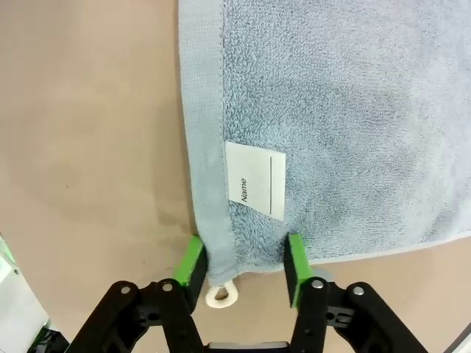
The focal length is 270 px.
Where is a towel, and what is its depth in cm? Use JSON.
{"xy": [353, 111], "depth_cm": 12.1}
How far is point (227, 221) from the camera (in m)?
0.14
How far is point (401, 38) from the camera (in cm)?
10.4
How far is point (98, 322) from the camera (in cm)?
7.6
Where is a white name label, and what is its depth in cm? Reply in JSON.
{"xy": [255, 179], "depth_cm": 13.1}
